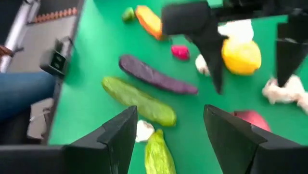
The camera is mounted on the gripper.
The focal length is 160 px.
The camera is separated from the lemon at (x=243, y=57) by 251 mm.
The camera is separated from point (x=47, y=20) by 2003 mm.
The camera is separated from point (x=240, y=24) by 277 mm.
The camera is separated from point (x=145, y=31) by 377 mm.
